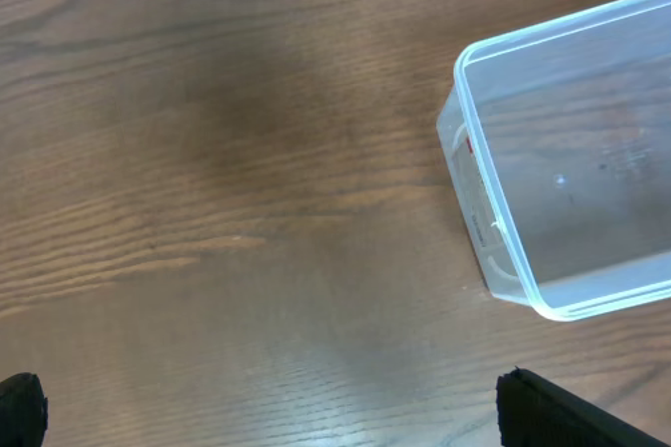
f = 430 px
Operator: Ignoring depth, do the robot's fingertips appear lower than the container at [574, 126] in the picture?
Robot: yes
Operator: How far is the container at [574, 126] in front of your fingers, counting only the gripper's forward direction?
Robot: around 11.9in
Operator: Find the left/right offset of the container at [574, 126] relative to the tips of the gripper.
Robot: 9.7in to the right
